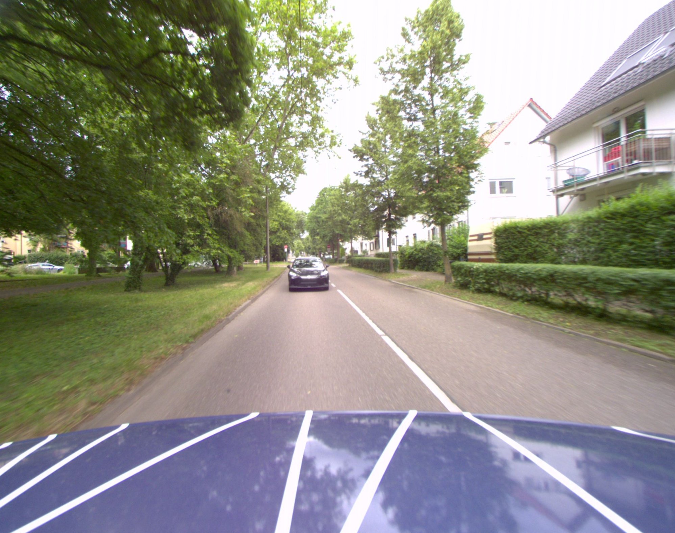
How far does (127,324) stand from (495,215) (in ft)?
74.9

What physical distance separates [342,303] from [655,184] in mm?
11039

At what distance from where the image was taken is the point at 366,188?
19903 millimetres

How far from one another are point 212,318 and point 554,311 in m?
7.93

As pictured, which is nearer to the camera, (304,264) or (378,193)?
(304,264)

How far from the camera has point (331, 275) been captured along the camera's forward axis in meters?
24.5

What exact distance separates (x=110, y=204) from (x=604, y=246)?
13879mm

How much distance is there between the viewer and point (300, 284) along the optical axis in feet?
42.7

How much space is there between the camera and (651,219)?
844 cm

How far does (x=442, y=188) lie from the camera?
11.1 meters

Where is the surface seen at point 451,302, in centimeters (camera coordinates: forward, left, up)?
(1028, -357, -115)

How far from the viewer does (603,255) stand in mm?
9764

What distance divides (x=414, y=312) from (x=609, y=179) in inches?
342

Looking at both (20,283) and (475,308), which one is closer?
(475,308)

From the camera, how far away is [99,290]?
14.2 metres

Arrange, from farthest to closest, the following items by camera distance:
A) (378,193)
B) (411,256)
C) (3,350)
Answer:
1. (411,256)
2. (378,193)
3. (3,350)

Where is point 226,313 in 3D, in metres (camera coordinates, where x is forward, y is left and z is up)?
(8.08, 3.04, -1.26)

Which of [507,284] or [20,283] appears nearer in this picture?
[507,284]

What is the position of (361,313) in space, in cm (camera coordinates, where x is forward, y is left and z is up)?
(872, -60, -130)

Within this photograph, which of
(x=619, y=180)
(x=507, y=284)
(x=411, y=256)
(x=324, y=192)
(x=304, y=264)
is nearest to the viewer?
(x=507, y=284)

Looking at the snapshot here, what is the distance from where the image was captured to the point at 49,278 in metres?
20.5

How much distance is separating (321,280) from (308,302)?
3.31m

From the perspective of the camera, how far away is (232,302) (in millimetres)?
10102
